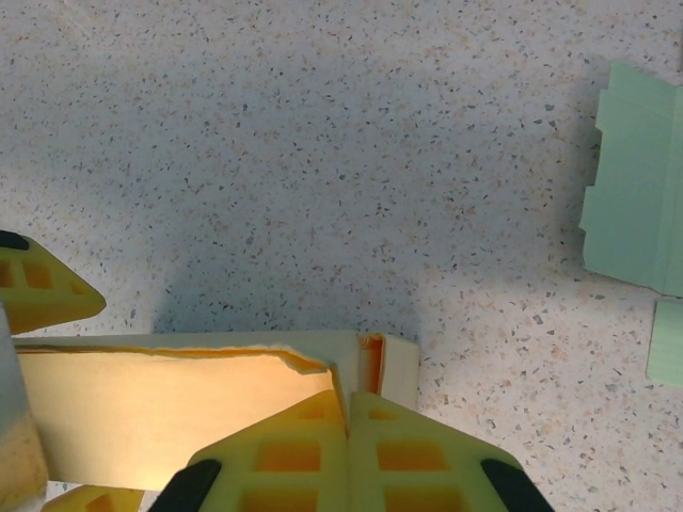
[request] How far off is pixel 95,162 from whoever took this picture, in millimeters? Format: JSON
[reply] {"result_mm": 277}
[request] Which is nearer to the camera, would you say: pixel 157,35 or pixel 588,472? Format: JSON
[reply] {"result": "pixel 588,472"}
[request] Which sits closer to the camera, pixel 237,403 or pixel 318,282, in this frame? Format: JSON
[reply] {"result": "pixel 237,403"}
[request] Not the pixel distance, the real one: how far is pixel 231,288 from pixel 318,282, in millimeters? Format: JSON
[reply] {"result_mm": 52}
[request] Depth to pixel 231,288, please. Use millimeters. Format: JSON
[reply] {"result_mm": 235}
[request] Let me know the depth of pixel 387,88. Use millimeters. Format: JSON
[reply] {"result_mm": 232}
